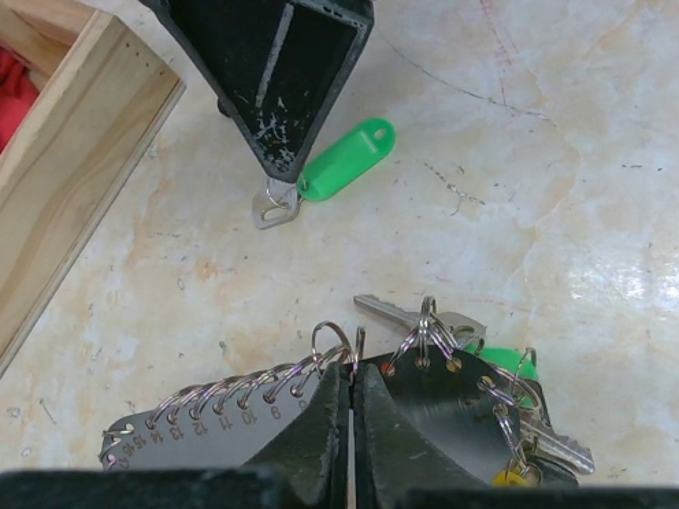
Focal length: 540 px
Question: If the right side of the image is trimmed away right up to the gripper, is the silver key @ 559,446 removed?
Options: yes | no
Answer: yes

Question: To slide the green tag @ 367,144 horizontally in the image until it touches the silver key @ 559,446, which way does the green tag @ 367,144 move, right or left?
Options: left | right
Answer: right

